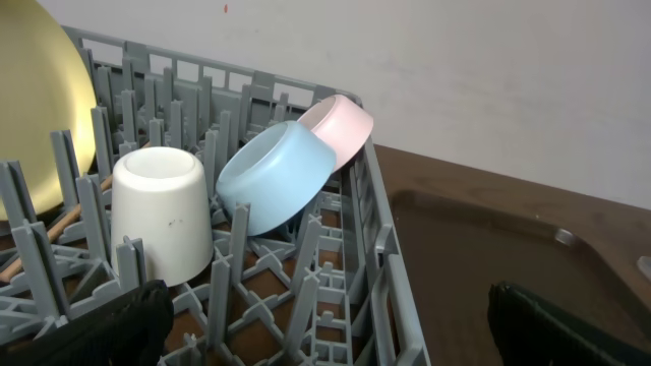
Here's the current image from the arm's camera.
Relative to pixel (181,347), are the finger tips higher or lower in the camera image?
In the camera image, the finger tips appear higher than pixel (181,347).

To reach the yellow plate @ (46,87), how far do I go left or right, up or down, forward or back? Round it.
Shift 11 inches to the left, 1 inch up and 10 inches forward.

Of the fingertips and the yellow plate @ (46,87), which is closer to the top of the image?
The yellow plate @ (46,87) is closer to the top edge than the fingertips.

